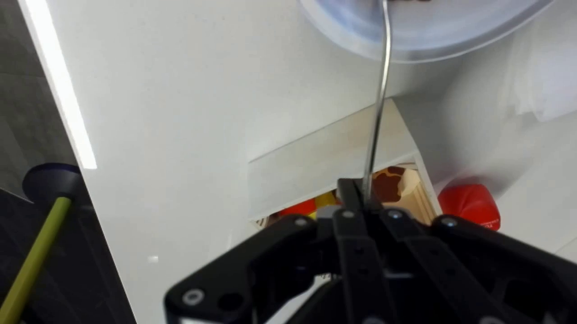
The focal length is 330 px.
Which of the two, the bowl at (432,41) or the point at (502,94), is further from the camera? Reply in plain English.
Depth comparison of the bowl at (432,41) and the point at (502,94): the farther is the point at (502,94).
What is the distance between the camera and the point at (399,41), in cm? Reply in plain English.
The depth of the point at (399,41) is 14.9 cm.
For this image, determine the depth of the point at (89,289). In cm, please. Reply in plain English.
The point at (89,289) lies at roughly 227.6 cm from the camera.
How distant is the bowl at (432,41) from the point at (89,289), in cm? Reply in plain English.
From the point at (89,289) to the bowl at (432,41) it is 273.4 cm.
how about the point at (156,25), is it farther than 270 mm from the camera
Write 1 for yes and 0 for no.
0
